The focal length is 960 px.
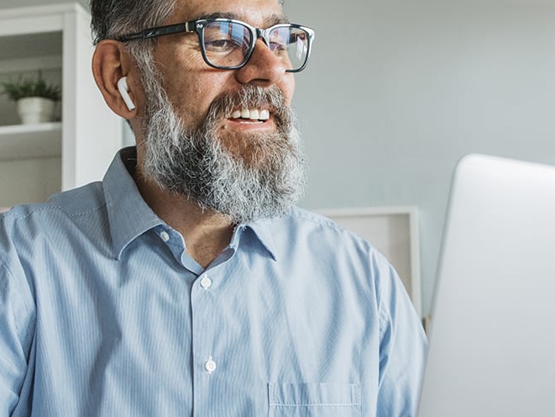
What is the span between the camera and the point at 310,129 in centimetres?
332

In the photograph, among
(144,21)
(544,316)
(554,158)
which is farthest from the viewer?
(554,158)

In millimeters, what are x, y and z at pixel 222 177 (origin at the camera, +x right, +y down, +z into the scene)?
(-76, -43, 1360)

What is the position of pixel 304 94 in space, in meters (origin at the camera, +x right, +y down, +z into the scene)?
(0.09, -0.39, 3.34)

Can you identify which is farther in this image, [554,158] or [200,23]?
[554,158]

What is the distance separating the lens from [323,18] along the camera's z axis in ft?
11.1

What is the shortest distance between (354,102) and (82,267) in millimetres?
2121

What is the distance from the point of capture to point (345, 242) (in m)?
1.46

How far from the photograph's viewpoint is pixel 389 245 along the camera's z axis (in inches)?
125

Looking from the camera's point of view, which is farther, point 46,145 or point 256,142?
point 46,145

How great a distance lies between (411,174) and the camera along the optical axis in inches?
127

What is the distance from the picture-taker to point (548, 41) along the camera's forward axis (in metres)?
3.22

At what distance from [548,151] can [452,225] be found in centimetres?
278

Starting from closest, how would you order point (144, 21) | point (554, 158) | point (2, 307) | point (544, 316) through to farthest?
1. point (544, 316)
2. point (2, 307)
3. point (144, 21)
4. point (554, 158)

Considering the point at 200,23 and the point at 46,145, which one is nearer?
the point at 200,23

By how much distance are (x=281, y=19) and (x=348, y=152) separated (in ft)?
5.99

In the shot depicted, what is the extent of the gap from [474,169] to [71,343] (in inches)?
34.0

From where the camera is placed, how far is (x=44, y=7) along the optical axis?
324 cm

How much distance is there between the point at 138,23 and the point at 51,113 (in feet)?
6.07

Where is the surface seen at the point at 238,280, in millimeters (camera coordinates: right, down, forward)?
(-53, 100, 1329)

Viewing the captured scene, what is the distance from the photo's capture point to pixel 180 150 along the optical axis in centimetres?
139

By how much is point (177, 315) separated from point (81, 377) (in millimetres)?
145

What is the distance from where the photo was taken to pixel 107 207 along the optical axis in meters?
1.37
